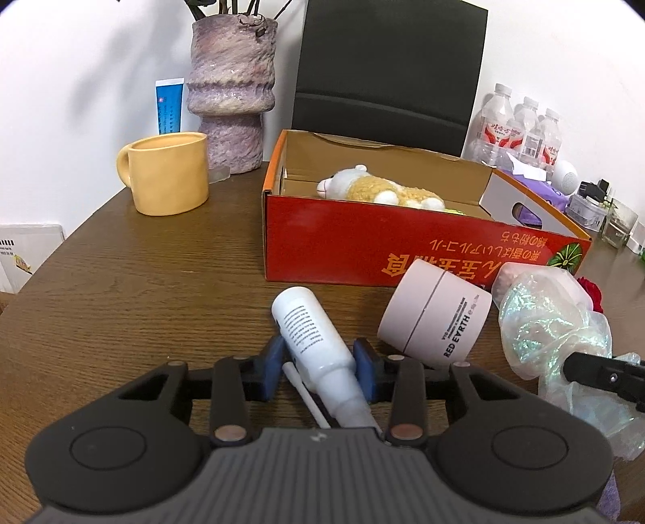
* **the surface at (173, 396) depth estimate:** 2.8 inches
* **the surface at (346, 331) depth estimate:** 7.5 inches
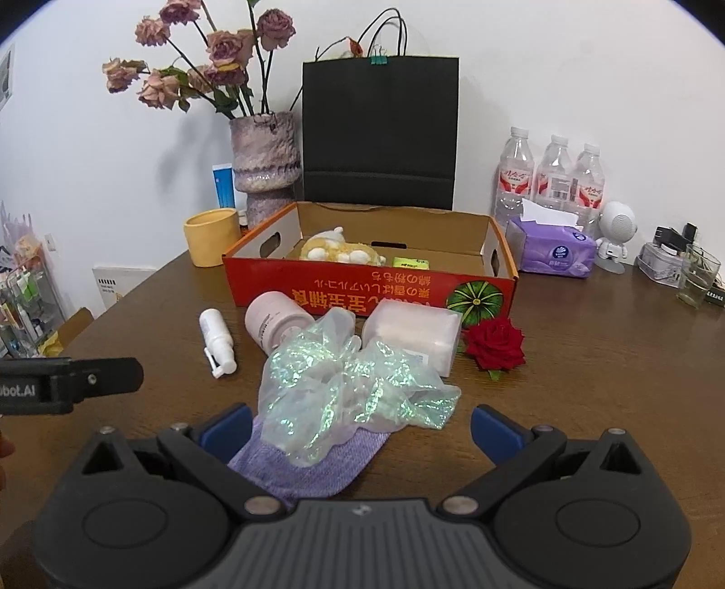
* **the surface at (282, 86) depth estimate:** 21.2 inches
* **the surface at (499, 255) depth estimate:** 15.6 inches
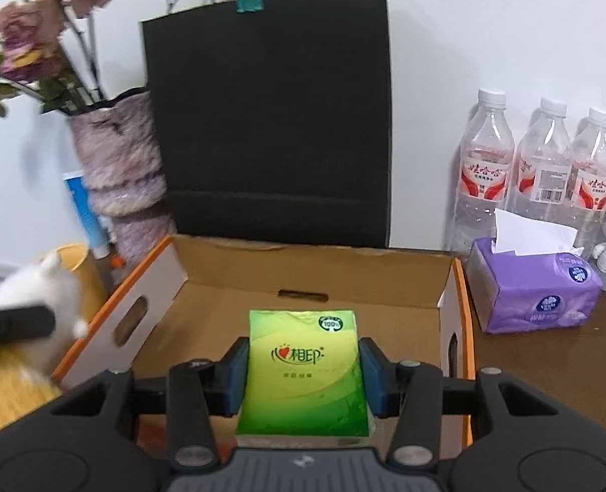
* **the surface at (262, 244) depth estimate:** 15.7 inches
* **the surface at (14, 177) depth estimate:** 25.3 inches
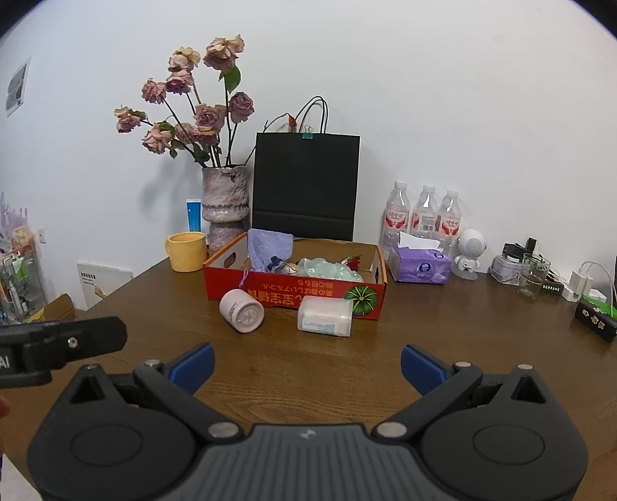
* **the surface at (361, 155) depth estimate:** 27.7 inches
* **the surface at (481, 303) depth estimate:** 22.2 inches
